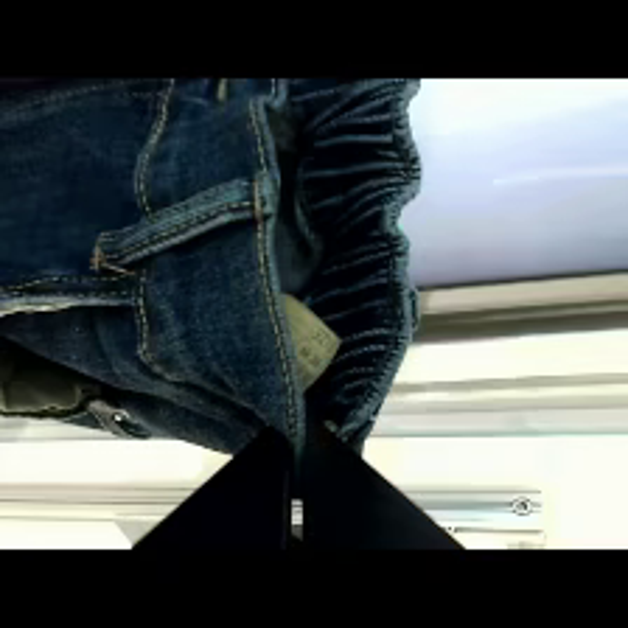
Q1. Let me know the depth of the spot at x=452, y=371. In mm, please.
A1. The spot at x=452, y=371 sits about 313mm away.

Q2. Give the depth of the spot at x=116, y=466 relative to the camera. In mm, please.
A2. Close to 412mm.

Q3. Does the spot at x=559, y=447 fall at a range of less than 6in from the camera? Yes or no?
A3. no

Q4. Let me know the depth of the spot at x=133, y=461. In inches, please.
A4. I'd estimate 16.0in.

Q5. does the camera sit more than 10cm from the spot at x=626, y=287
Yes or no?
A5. yes

